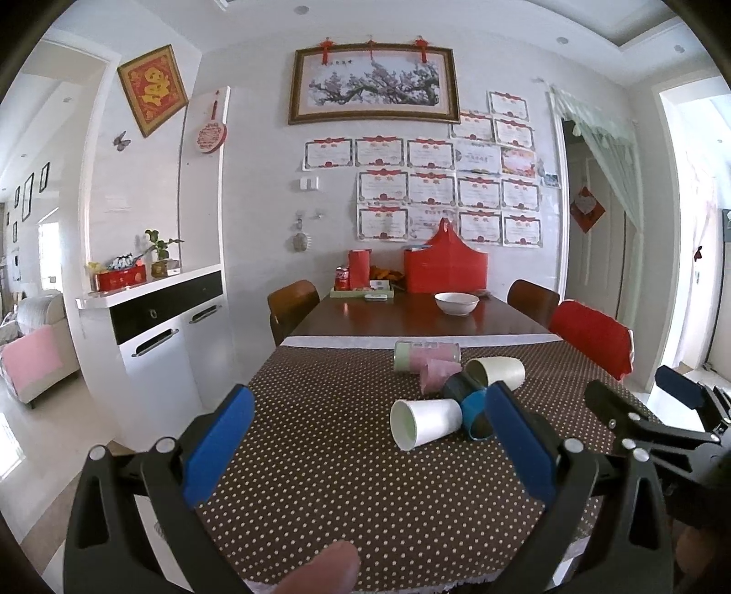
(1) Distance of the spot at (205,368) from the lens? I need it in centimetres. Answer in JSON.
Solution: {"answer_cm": 135.6}
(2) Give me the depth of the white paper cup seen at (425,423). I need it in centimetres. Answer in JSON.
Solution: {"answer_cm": 34.5}
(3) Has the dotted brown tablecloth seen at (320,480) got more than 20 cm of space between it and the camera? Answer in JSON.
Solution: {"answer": true}
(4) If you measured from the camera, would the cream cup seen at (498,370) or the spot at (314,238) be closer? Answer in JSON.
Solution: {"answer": "cream cup seen at (498,370)"}
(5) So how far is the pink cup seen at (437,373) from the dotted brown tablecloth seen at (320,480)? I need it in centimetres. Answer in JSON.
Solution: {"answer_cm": 27.7}
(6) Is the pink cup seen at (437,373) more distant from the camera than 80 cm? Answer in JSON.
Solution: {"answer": false}
